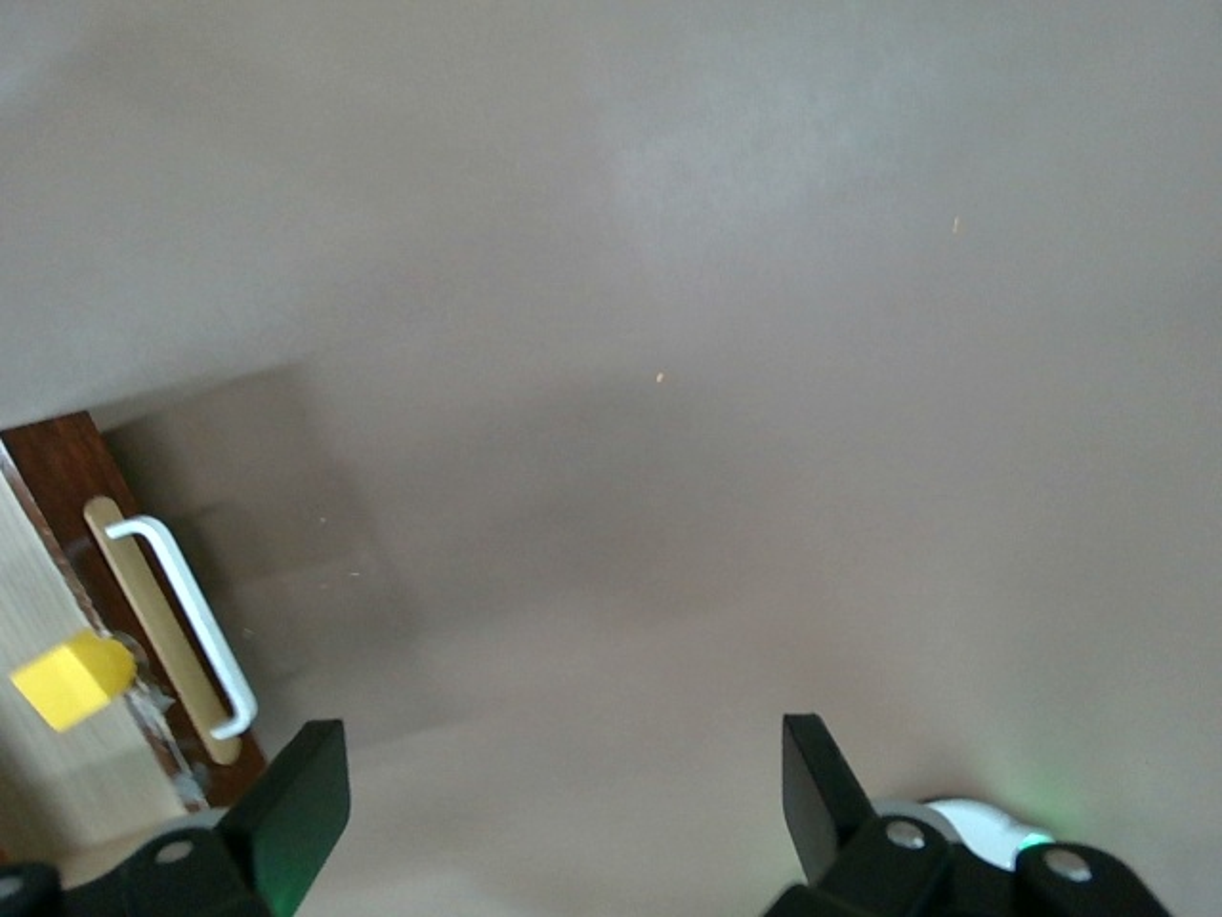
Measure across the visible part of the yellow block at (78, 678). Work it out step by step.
Real span ≈ 4.8 cm
Edges: (59, 647), (96, 709)
Span in the image = √((96 - 59)² + (709 - 647)²) = 72 px
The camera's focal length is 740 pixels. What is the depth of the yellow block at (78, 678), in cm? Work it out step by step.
Depth = focal length · real span / span in the image = 740 · 4.8 / 72 = 49.3 cm
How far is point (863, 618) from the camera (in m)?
0.629
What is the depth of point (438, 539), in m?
0.633
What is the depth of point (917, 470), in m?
0.593
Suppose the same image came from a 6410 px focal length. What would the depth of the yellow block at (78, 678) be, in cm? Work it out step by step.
Depth = focal length · real span / span in the image = 6410 · 4.8 / 72 = 427.3 cm
